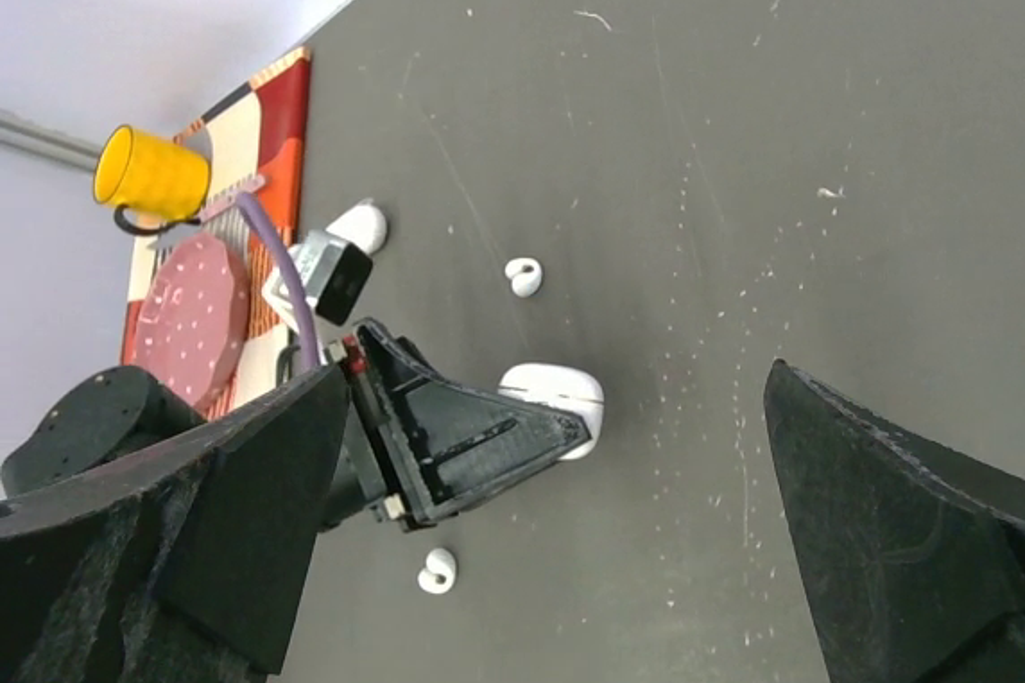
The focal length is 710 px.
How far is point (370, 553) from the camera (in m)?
0.488
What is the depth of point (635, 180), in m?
0.427
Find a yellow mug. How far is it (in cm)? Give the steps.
Pixel: (153, 176)
Edge pixels: (97, 165), (200, 206)
Apparent size = sqrt((200 - 97)**2 + (206 - 165)**2) = 111 px
Physical size ~ 11.3 cm
Distance from the camera = focal length * physical size / apparent size = 710 * 11.3 / 111 = 72.3 cm
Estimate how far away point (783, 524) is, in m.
0.327
